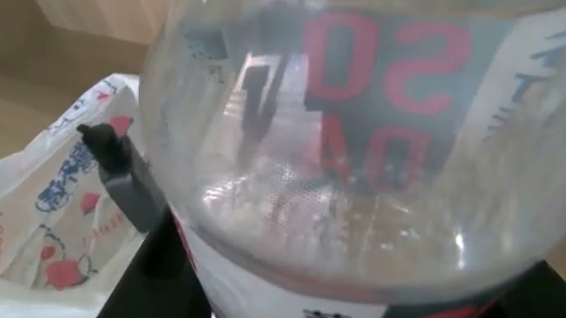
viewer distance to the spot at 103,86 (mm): 466
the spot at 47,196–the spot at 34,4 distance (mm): 510
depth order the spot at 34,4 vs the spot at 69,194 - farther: spot at 34,4
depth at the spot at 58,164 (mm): 464
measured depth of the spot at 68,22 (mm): 790
